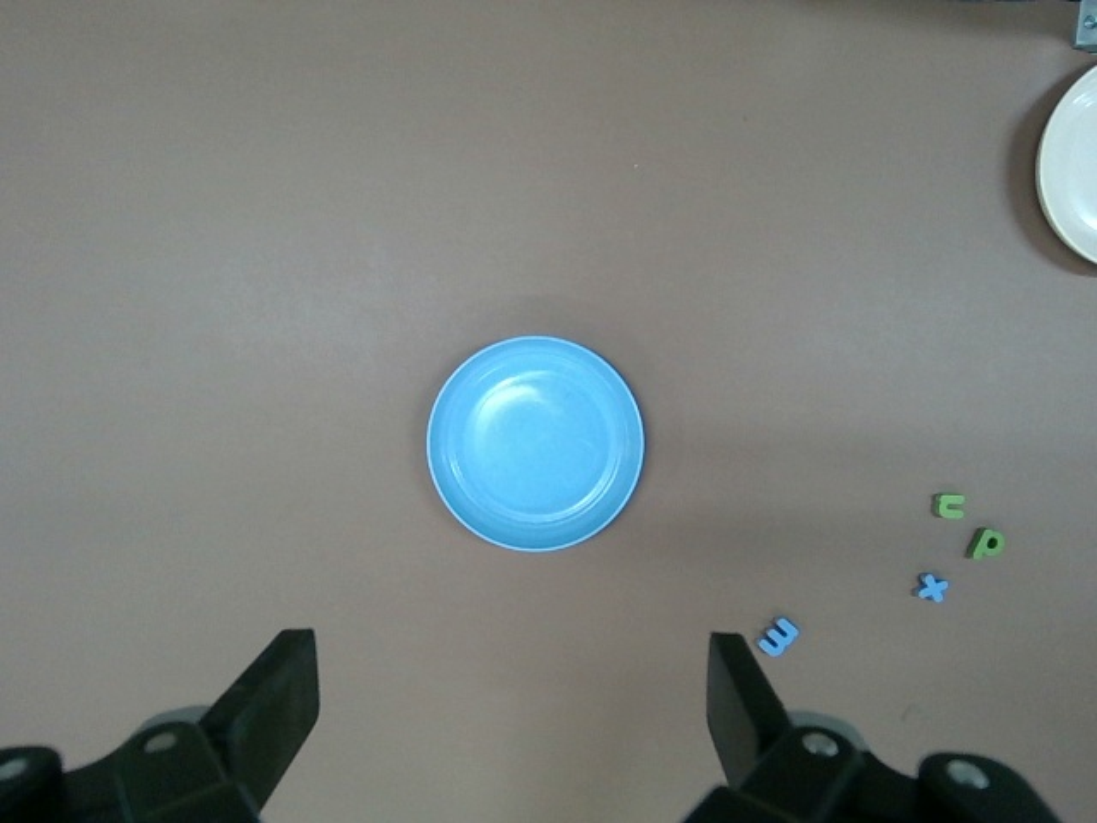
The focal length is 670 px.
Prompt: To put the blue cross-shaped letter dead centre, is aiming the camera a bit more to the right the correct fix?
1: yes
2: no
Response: 1

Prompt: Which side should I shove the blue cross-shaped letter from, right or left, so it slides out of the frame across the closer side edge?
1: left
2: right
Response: 1

